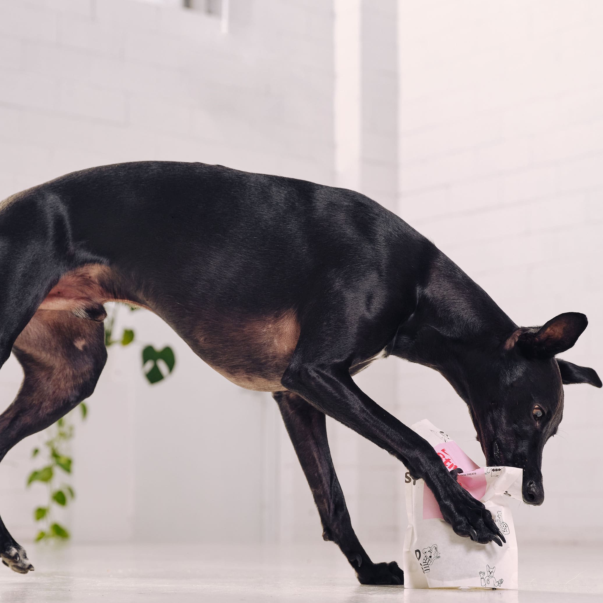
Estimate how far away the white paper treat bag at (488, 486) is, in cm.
246.9
